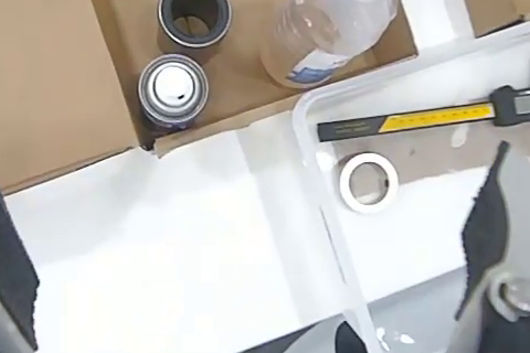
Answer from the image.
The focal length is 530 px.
Q: If sunlight bounced off a mirror at the metal cylinder at (193, 11) and landed on the plastic bottle at (340, 7), which way in the frame would the reflected light travel, left or right?
A: Right.
Q: Pushing the metal cylinder at (193, 11) in a straight line until it touches the plastic bottle at (340, 7): which way does the metal cylinder at (193, 11) travel in the camera's view, left or right?
A: Right.
